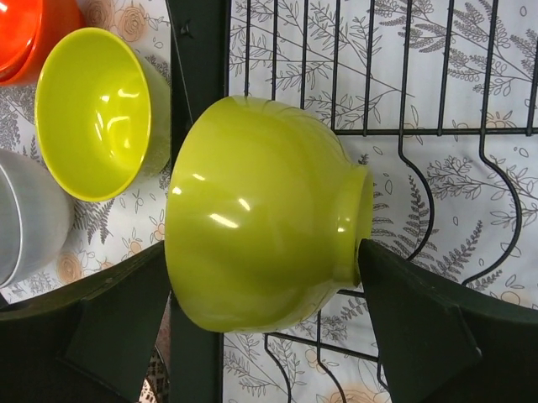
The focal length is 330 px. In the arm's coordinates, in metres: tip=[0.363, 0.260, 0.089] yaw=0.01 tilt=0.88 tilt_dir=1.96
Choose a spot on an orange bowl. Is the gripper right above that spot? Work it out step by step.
Orange bowl: at (60, 17)
Where the gripper would land: (266, 247)
Gap right in the image ≈ -0.174 m
Gap up in the image ≈ 0.147 m
Image right, in the arm's axes = (cos(yaw), sin(yaw)) = (cos(0.01), sin(0.01)) = (1.000, 0.010)
Image up, in the arm's axes = (-sin(yaw), cos(yaw)) = (-0.010, 1.000)
Move = gap right · image right + gap up · image up = -0.174 · (1.000, 0.010) + 0.147 · (-0.010, 1.000) = (-0.175, 0.145) m
Goal = tip + move = (0.363, 0.260) + (-0.175, 0.145) = (0.188, 0.405) m
Distance to move = √((-0.175)² + 0.145²) = 0.227 m
Lined up (within 0.02 m)? 0.227 ≥ 0.02, so no
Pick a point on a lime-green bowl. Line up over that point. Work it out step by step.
Lime-green bowl: at (97, 88)
Where the gripper would land: (266, 247)
Gap right in the image ≈ -0.165 m
Gap up in the image ≈ 0.101 m
Image right, in the arm's axes = (cos(yaw), sin(yaw)) = (cos(0.01), sin(0.01)) = (1.000, 0.010)
Image up, in the arm's axes = (-sin(yaw), cos(yaw)) = (-0.010, 1.000)
Move = gap right · image right + gap up · image up = -0.165 · (1.000, 0.010) + 0.101 · (-0.010, 1.000) = (-0.166, 0.099) m
Goal = tip + move = (0.363, 0.260) + (-0.166, 0.099) = (0.197, 0.359) m
Distance to move = √((-0.166)² + 0.099²) = 0.193 m
Lined up to begin with (within 0.02 m)? 0.193 ≥ 0.02, so no
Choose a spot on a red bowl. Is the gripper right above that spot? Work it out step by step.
Red bowl: at (19, 14)
Where the gripper would land: (266, 247)
Gap right in the image ≈ -0.214 m
Gap up in the image ≈ 0.155 m
Image right, in the arm's axes = (cos(yaw), sin(yaw)) = (cos(0.01), sin(0.01)) = (1.000, 0.010)
Image up, in the arm's axes = (-sin(yaw), cos(yaw)) = (-0.010, 1.000)
Move = gap right · image right + gap up · image up = -0.214 · (1.000, 0.010) + 0.155 · (-0.010, 1.000) = (-0.216, 0.153) m
Goal = tip + move = (0.363, 0.260) + (-0.216, 0.153) = (0.147, 0.413) m
Distance to move = √((-0.216)² + 0.153²) = 0.265 m
Lined up (within 0.02 m)? 0.265 ≥ 0.02, so no
